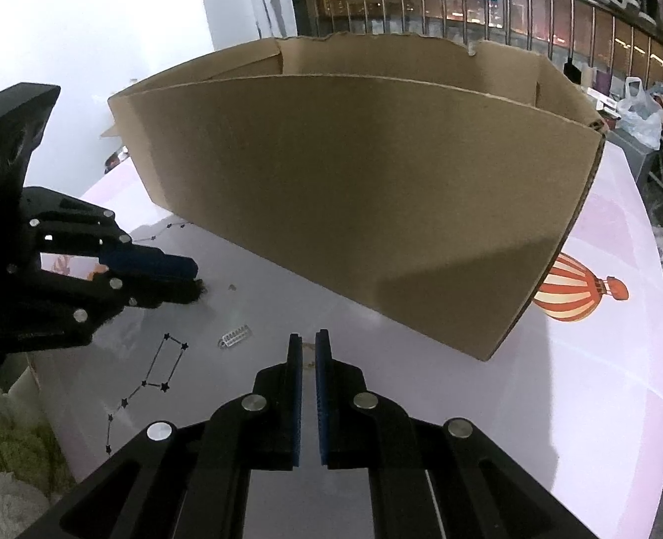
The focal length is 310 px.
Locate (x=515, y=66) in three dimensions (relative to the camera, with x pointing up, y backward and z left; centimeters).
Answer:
(16.7, -17.9, -15.9)

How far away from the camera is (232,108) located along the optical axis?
0.104 meters

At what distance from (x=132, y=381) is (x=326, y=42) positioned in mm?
344

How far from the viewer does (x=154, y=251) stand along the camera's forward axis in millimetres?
155

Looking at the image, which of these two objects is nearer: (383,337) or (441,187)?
(441,187)

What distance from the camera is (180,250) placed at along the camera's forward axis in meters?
0.201

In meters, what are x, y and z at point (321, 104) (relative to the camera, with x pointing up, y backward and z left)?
(0.050, -0.084, 0.002)

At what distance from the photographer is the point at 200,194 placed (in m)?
0.176

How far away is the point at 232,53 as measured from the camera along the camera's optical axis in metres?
0.248

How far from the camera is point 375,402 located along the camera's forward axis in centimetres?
7.9

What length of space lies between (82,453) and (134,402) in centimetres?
5.0

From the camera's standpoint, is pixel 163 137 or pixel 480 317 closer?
pixel 480 317

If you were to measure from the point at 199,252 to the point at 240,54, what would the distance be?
0.225 meters

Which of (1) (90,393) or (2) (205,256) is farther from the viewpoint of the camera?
(2) (205,256)

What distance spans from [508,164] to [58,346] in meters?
0.173

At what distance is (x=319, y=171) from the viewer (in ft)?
0.350

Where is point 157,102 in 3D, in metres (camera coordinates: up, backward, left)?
(0.092, -0.129, 0.093)

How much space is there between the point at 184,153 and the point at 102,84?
154.2cm

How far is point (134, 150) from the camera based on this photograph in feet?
0.634

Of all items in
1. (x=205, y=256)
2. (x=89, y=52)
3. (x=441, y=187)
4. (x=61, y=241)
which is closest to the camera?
(x=441, y=187)

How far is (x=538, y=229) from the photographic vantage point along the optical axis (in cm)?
7.2

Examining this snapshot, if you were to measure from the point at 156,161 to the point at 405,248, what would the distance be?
0.179 m

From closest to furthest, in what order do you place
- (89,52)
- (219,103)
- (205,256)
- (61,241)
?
(219,103) < (61,241) < (205,256) < (89,52)
